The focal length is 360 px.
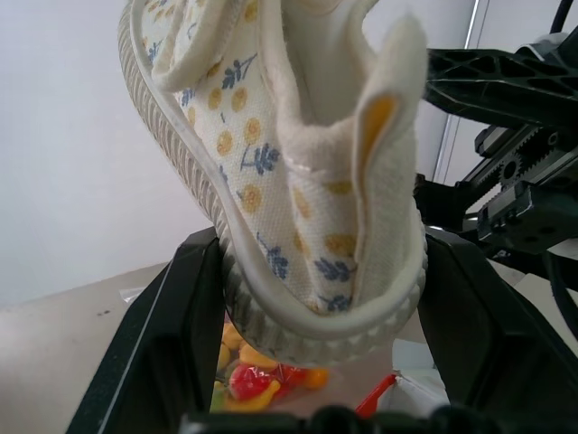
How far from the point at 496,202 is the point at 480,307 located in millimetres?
87

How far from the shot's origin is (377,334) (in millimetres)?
71

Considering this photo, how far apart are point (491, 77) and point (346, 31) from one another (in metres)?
0.061

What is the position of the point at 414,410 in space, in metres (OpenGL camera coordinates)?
(0.090, -0.137, -0.251)

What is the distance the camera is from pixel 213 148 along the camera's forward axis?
3.24 inches

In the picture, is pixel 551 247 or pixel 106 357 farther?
pixel 551 247

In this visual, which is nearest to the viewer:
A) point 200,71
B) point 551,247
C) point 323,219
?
point 323,219

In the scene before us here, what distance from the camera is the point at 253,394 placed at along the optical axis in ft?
1.034

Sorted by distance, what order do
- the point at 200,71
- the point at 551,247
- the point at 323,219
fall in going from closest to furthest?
the point at 323,219 → the point at 200,71 → the point at 551,247

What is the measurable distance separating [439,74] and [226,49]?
0.067m

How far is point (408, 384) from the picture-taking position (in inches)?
9.96

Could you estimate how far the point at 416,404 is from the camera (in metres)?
0.249

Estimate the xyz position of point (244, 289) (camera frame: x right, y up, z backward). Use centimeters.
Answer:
(-0.9, -1.5, -7.4)

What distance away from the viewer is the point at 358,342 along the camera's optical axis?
7.0 cm

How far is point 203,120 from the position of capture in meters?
0.085

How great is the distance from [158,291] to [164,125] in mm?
54

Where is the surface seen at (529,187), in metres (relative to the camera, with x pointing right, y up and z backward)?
(0.082, 0.011, -0.120)

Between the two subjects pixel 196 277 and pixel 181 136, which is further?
pixel 181 136

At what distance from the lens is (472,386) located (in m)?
0.066

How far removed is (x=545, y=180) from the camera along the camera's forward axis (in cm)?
11.9

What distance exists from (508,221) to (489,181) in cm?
3.1
